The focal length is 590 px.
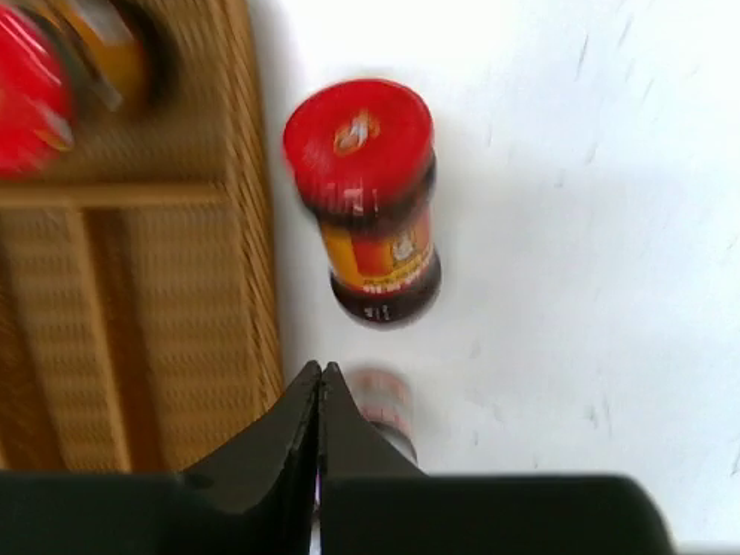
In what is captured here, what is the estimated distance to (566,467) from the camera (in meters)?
0.442

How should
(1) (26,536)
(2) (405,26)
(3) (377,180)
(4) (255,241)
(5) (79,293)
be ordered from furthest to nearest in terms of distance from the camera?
1. (5) (79,293)
2. (2) (405,26)
3. (4) (255,241)
4. (3) (377,180)
5. (1) (26,536)

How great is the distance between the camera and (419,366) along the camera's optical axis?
41.2 centimetres

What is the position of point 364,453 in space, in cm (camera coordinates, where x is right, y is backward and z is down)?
(-0.1, -8.6, 2.6)

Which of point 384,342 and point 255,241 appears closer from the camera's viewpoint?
point 255,241

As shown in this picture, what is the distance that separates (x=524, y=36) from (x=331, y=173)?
186mm

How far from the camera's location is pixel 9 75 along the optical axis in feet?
0.679

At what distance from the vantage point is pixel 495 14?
33.4 centimetres

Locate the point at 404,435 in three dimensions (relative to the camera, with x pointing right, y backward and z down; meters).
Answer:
(0.021, -0.352, 0.096)

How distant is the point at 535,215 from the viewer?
0.374 m

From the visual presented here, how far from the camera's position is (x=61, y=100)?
213mm

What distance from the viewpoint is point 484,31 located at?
33.7 centimetres

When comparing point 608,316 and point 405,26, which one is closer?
point 405,26

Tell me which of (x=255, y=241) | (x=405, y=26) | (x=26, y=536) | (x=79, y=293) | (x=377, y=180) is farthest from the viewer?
(x=79, y=293)

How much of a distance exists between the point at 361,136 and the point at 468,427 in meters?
0.275

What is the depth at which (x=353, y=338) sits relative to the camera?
40.4 centimetres

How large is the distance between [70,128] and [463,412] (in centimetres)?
31.7

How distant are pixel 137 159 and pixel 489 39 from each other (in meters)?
0.219

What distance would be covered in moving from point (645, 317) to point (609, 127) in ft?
0.430

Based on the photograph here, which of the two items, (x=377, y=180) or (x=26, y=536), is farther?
(x=377, y=180)

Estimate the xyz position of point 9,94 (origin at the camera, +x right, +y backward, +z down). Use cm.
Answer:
(-13.1, -20.9, -6.7)

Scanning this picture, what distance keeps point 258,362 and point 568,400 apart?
22.7 cm

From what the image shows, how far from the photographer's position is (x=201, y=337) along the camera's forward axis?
396 millimetres
